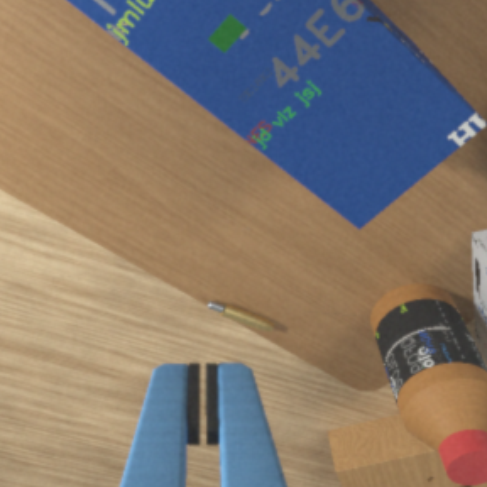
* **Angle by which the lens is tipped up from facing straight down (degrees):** 37
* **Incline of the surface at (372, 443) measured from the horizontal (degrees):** 90
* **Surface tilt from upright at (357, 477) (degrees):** 90
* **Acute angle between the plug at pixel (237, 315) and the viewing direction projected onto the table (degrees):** 57
